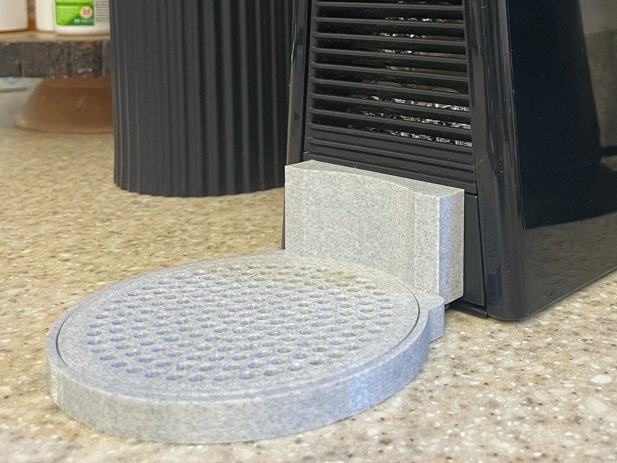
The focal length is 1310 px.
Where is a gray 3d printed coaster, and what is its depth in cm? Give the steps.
Location: (238, 349)
Endpoints: (49, 369), (441, 326)
Size in the image = √((441 - 49)² + (369 - 326)²) = 394 px
True size ≈ 11.9 cm
Distance = focal length · true size / size in the image = 1310 · 11.9 / 394 = 39.6 cm
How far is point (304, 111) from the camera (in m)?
0.478
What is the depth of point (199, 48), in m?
0.558
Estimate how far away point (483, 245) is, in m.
0.431
